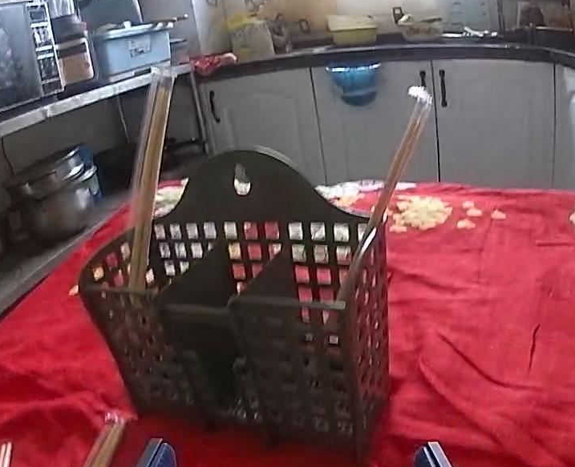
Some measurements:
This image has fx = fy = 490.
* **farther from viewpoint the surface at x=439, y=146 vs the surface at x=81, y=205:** the surface at x=439, y=146
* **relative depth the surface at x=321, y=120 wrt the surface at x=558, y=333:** 1.40 metres
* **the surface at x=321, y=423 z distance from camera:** 0.26 metres
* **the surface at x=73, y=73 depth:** 1.21 metres
